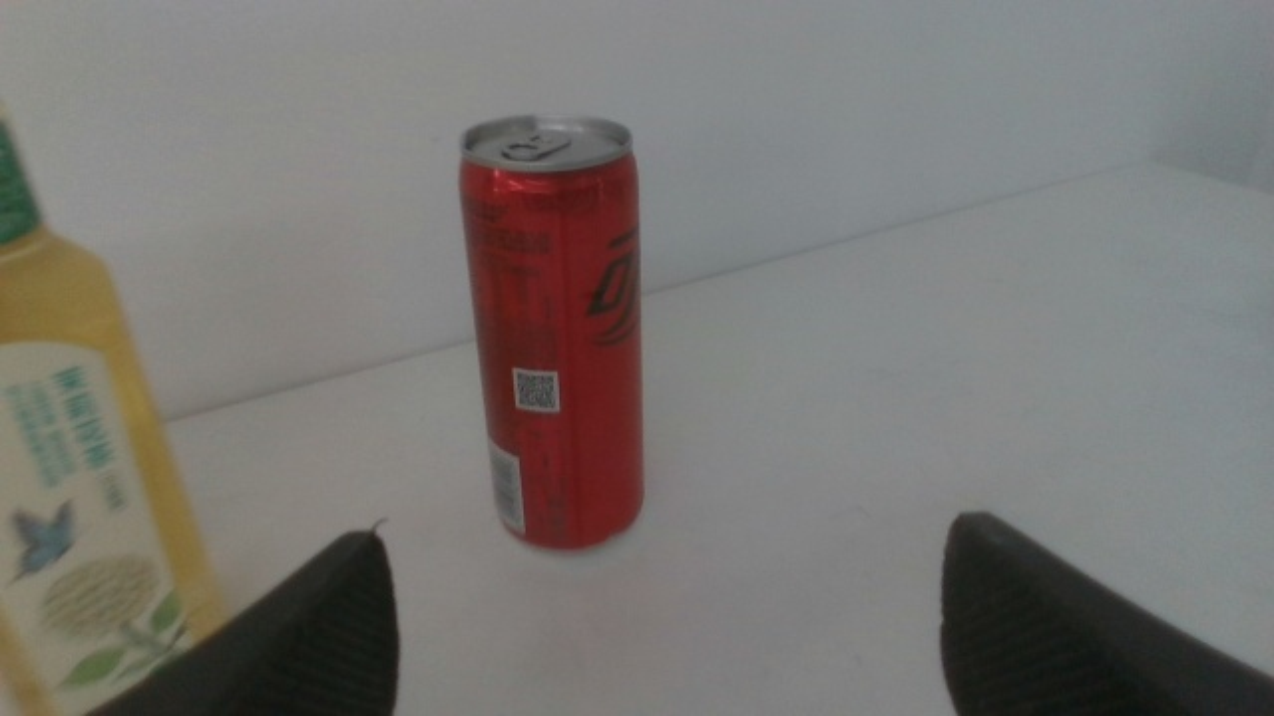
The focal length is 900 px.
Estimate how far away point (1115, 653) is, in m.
0.081
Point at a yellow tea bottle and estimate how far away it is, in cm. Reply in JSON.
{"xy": [108, 585], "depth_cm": 25.1}
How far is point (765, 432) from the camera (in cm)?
39.6
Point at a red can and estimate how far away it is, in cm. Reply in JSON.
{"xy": [546, 168], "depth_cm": 25.0}
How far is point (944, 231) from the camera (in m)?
0.582
